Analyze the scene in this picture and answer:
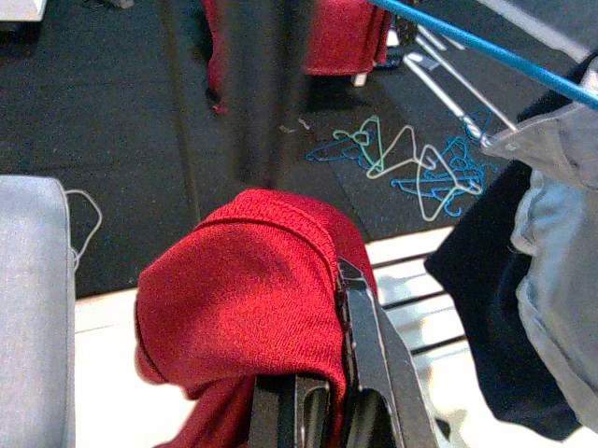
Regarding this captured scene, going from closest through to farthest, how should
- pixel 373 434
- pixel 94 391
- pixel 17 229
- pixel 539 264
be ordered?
pixel 373 434 < pixel 539 264 < pixel 17 229 < pixel 94 391

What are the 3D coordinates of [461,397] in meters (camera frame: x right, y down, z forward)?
(0.363, 0.397, 0.847)

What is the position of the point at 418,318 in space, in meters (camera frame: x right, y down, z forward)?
(0.296, 0.244, 0.948)

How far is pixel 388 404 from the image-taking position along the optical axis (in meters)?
0.062

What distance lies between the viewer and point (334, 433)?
67mm

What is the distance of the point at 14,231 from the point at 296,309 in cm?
63.0

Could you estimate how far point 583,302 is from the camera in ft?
1.124

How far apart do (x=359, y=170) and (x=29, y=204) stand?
943mm

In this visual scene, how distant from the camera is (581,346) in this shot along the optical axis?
1.125 feet

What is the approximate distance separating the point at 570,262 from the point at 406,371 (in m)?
0.374

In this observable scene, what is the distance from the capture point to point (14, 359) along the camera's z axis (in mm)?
434

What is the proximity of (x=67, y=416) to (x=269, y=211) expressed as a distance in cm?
50.5

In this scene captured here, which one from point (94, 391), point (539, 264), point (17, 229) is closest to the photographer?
point (539, 264)

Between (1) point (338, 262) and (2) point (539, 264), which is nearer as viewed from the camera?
(1) point (338, 262)

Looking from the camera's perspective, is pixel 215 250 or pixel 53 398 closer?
pixel 215 250

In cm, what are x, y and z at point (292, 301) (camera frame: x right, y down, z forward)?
(-0.2, 1.6, 7.6)

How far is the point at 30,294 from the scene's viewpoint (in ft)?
1.613

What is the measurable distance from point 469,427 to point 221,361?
3.033 feet

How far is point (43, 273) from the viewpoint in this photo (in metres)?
0.520

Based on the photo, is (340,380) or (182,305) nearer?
(340,380)

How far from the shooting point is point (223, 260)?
3.41 inches

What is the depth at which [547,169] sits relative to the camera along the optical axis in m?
0.326
